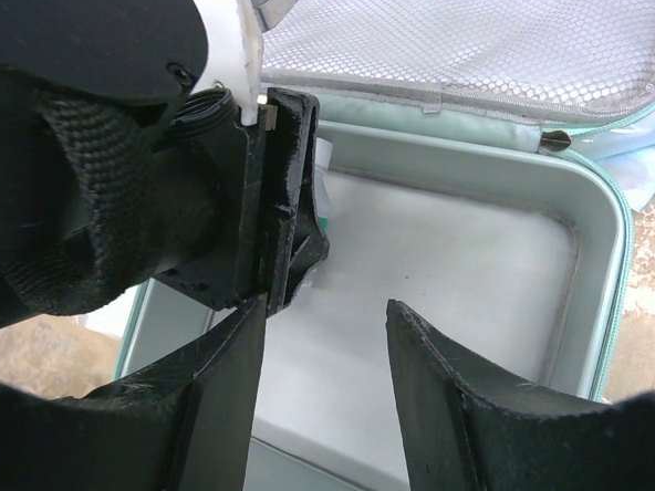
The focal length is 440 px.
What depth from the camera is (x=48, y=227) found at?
92 millimetres

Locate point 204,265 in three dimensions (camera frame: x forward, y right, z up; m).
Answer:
(0.188, -0.053, -0.009)

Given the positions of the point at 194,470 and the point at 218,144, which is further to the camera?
the point at 218,144

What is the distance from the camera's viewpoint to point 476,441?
2.36 inches

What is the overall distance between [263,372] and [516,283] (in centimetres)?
18.3

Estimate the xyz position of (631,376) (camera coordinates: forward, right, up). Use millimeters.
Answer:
(247, 176, -76)

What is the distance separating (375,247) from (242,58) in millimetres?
180

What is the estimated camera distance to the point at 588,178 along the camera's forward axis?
0.200 m

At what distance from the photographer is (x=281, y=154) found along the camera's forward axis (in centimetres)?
17.7

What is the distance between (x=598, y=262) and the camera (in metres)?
0.212

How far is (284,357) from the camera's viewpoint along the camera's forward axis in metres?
0.311

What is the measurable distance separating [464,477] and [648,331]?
0.247 meters

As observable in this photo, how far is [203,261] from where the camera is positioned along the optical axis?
18.7cm

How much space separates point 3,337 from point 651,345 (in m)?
0.537

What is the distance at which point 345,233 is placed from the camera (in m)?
0.312

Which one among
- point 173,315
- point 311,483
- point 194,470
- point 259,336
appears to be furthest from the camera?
point 173,315

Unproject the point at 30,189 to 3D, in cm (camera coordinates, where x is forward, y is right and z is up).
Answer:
(8.1, -5.6, 1.0)

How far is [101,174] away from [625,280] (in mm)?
203

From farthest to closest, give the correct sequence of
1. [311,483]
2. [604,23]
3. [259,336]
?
1. [311,483]
2. [604,23]
3. [259,336]

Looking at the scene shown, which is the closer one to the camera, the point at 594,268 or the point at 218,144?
the point at 218,144

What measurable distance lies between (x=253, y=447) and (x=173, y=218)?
0.681ft

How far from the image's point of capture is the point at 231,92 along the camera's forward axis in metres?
0.155

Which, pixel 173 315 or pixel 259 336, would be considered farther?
pixel 173 315
